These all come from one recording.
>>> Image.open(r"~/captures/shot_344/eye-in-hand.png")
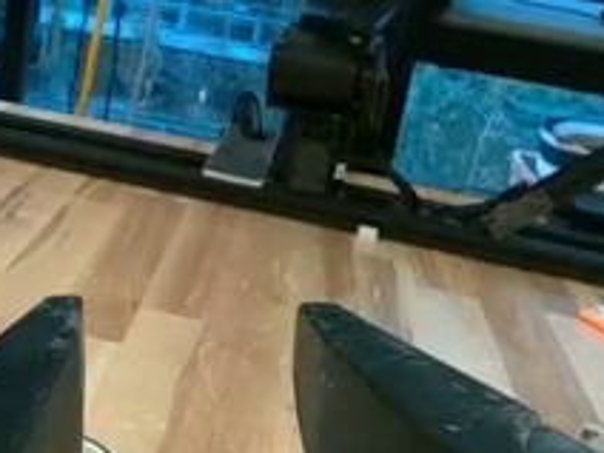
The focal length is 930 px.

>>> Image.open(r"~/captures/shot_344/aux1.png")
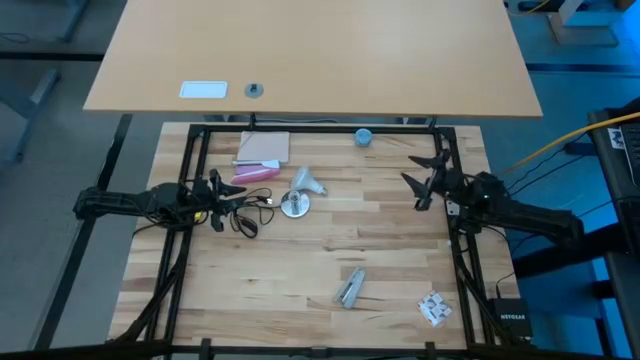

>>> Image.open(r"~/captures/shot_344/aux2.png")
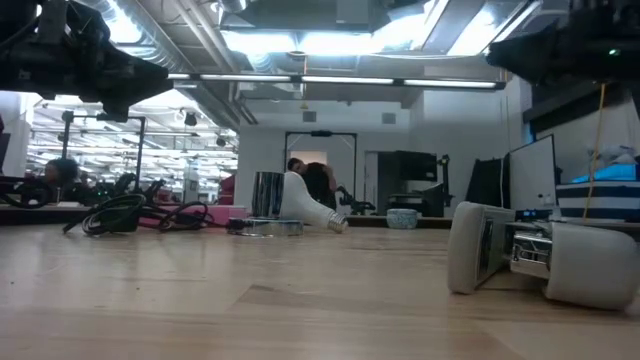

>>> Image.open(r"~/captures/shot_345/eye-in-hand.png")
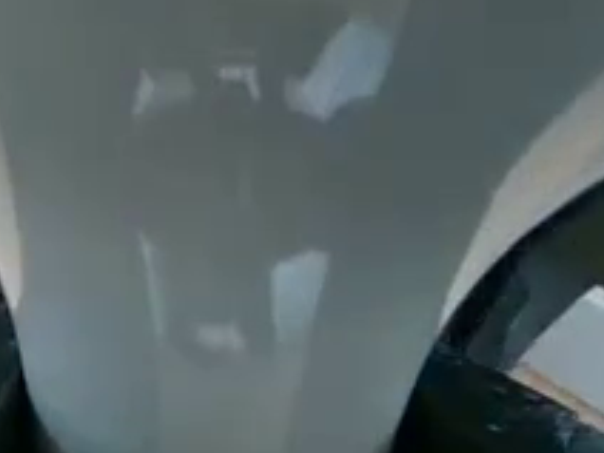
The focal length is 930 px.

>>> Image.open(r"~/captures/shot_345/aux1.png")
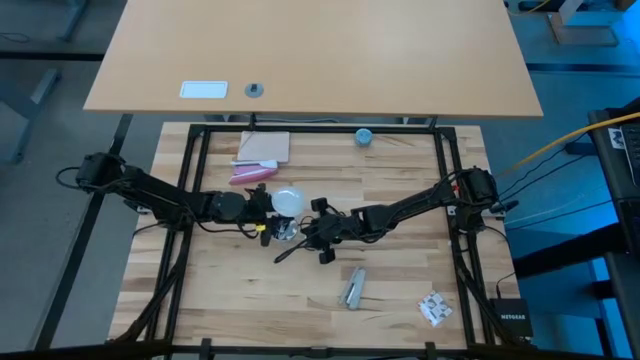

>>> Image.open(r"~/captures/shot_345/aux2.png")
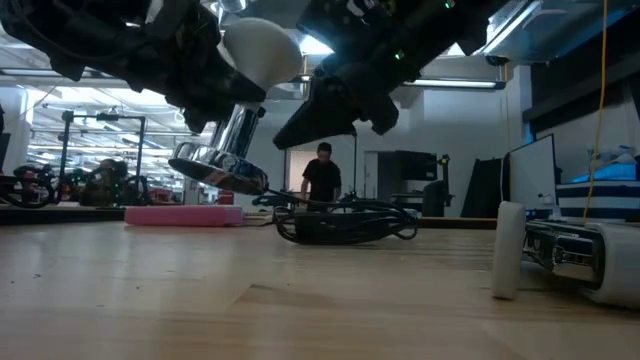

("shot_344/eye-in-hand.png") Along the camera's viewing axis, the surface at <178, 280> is 57.5 cm out.
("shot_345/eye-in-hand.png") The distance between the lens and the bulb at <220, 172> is 5.6 cm.
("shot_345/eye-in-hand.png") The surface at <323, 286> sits 6.2 cm from the camera.
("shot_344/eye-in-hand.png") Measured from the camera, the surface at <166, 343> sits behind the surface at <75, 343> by 40.4 cm.
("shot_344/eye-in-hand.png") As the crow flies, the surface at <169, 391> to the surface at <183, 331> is 6.6 cm.
